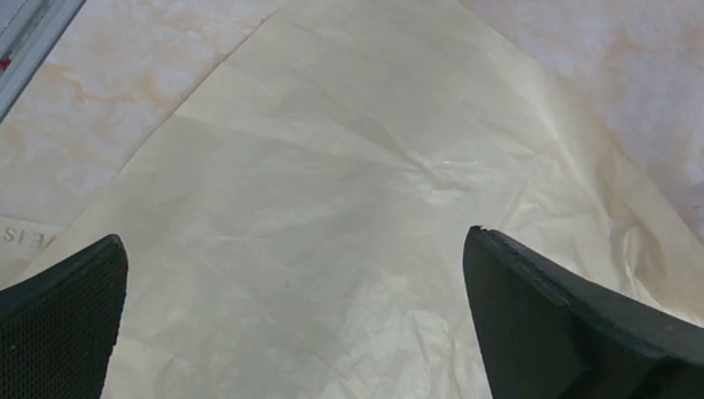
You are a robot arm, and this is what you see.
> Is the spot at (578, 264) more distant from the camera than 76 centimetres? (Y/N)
N
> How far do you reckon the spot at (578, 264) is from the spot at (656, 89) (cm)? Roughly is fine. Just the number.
16
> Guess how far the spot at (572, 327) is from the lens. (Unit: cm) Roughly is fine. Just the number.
10
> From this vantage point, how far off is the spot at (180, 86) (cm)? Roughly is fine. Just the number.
38
